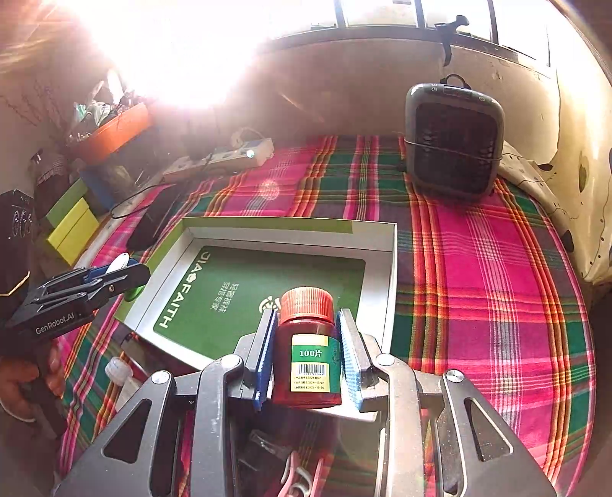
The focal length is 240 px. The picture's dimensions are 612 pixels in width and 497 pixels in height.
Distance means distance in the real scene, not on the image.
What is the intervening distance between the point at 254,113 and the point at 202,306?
1.340ft

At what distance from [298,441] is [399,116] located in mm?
477

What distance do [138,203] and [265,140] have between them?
0.33 metres

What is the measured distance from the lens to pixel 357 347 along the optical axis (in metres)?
0.08

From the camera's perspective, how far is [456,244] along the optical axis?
0.20m

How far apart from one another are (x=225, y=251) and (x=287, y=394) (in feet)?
0.66

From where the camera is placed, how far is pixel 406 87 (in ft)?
0.99

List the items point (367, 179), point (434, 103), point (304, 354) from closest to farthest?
point (304, 354)
point (434, 103)
point (367, 179)

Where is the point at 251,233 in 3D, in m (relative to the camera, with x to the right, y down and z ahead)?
(-0.055, -0.024, 0.240)

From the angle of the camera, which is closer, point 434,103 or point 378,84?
point 434,103

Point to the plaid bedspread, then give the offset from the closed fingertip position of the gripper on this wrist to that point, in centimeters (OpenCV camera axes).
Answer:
[497, 286], offset (17.3, -0.9, 3.0)

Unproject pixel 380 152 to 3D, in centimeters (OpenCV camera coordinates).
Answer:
(12.4, -16.9, 34.4)

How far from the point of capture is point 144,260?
28.3 cm

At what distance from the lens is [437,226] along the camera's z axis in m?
0.22

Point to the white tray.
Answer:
[388, 267]

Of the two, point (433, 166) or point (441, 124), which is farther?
point (433, 166)

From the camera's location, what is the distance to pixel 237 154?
38.8cm

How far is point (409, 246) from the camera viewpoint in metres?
0.21

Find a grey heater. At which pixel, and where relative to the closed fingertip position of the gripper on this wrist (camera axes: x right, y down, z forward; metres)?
(453, 142), offset (0.158, -0.159, 0.064)

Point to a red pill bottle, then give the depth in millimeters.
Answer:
[307,345], 89 millimeters

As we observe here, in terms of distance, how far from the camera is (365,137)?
0.39 meters
